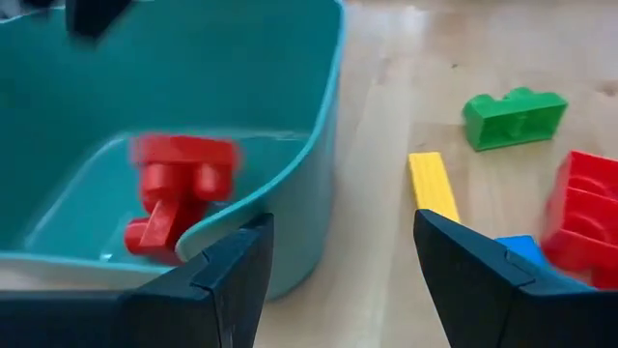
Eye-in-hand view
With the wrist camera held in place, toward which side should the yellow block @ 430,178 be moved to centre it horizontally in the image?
left
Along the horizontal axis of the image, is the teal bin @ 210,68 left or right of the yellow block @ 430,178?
left
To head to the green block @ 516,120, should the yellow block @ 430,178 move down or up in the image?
up
